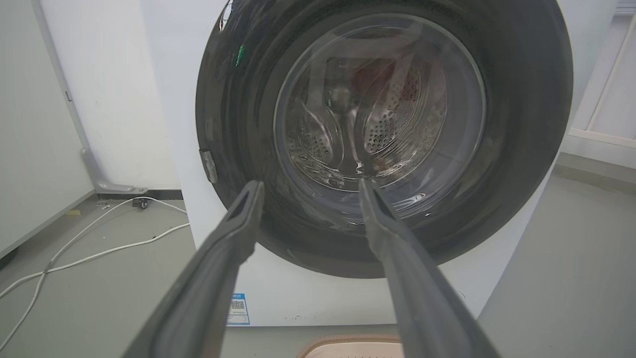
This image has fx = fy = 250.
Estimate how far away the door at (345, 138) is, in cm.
33.1
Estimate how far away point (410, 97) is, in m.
0.372
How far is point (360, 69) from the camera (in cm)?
34.1
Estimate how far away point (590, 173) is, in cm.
125.7
